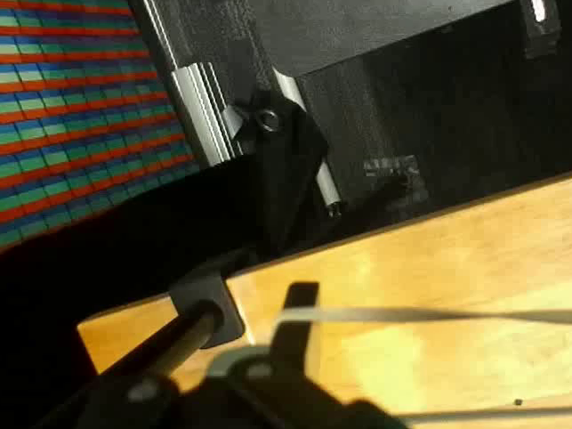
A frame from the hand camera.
Relative to the camera, the spot at column 164, row 306 sits at a depth of fifty-five centimetres.
Of the pair the spot at column 266, row 309 and the spot at column 312, row 416, the one farther out is the spot at column 266, row 309.
From the viewpoint of this photo, the spot at column 333, row 27 is sixty-four centimetres away.
Between the spot at column 333, row 27 and the spot at column 312, row 416, the distance is fifty-nine centimetres.
Relative to the camera, the spot at column 110, row 315 sits at a depth of fifty-eight centimetres.
The depth of the spot at column 107, row 165 is one hundred nineteen centimetres.
The picture puts the spot at column 39, row 118 at a depth of one hundred eight centimetres.
